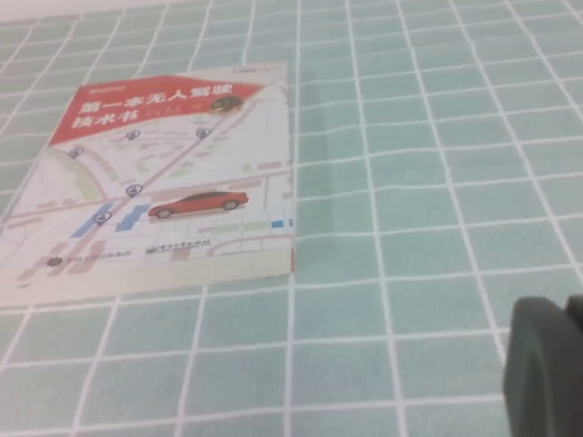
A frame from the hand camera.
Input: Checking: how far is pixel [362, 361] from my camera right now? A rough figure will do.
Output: 12 inches
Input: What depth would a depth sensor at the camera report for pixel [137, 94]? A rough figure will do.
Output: 21 inches
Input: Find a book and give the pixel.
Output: [149, 188]
